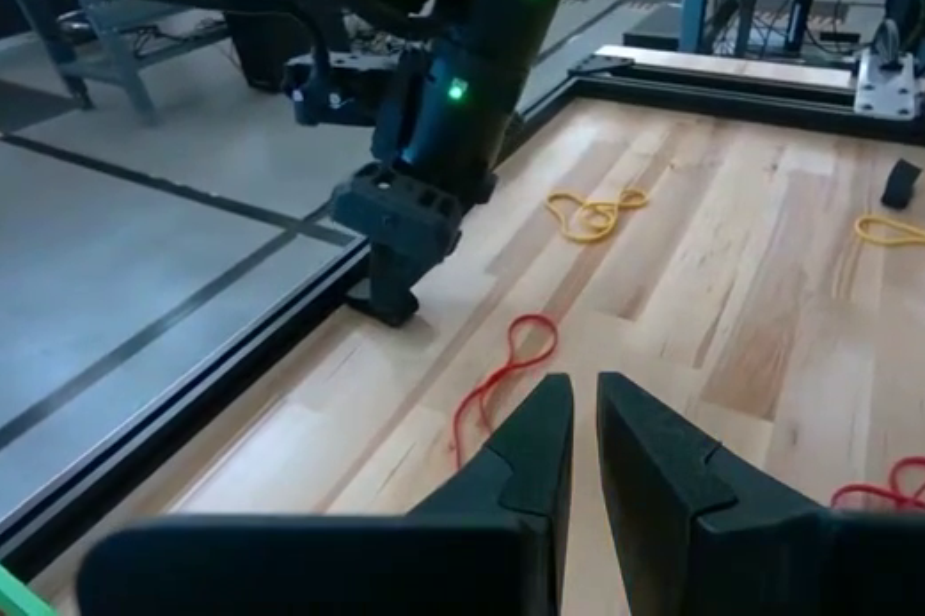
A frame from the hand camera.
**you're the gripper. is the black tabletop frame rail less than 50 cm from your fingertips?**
yes

